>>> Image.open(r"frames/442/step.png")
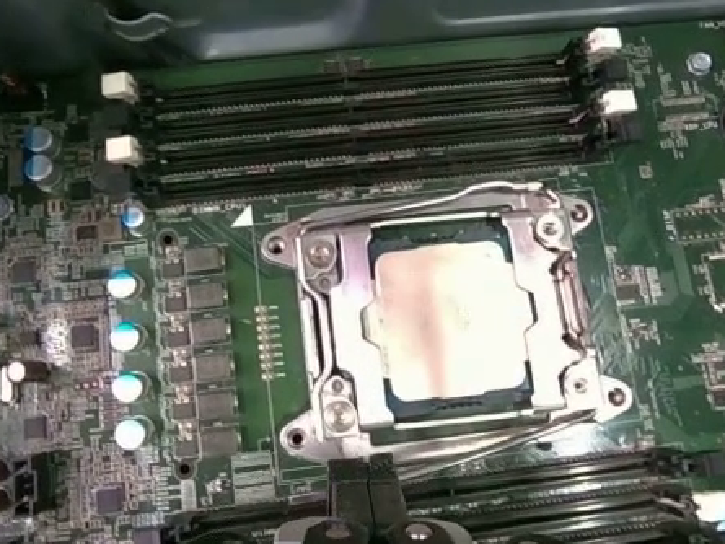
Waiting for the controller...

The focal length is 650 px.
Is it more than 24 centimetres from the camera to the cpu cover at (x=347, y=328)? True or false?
False.

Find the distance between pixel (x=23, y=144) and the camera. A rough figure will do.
19 centimetres.

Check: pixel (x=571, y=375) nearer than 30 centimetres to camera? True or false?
True.

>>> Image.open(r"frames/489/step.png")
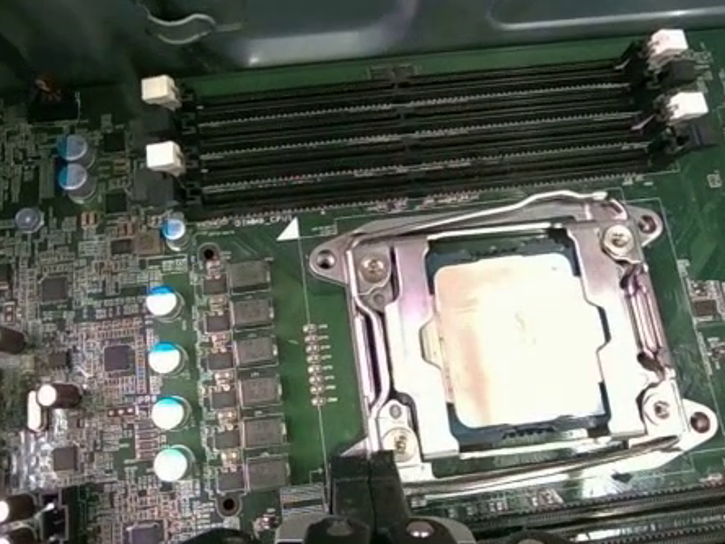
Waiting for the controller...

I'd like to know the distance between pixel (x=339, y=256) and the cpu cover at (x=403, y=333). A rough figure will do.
3 centimetres.

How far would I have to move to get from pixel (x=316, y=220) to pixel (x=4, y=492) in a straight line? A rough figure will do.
11 centimetres.

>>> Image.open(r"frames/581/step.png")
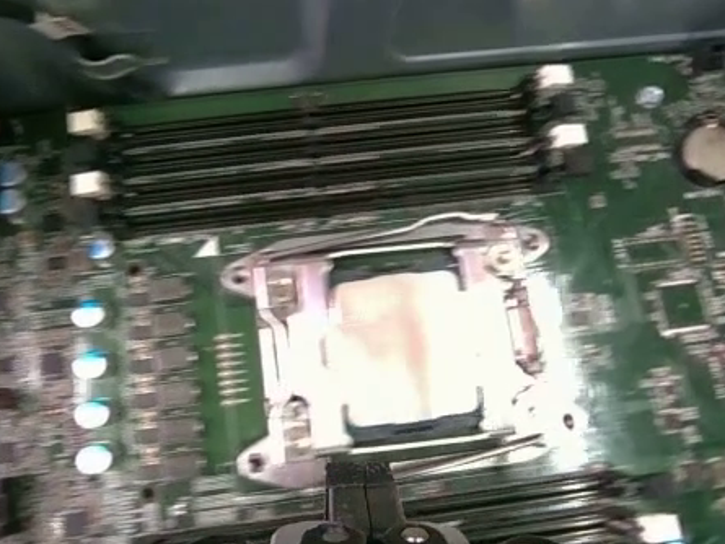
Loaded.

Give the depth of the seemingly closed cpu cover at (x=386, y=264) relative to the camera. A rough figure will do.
20 centimetres.

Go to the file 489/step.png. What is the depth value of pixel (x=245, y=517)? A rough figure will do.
16 centimetres.

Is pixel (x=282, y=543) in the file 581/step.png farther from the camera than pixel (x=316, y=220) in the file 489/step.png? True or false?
False.

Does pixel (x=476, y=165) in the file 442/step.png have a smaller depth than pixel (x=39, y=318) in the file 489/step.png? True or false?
False.

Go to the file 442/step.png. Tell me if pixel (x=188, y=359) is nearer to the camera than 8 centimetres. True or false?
False.

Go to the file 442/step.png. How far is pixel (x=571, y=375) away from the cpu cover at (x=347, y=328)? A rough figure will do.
6 centimetres.

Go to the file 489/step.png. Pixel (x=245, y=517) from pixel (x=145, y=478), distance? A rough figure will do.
3 centimetres.

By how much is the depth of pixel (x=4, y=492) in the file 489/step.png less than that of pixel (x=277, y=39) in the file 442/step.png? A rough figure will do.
4 centimetres.

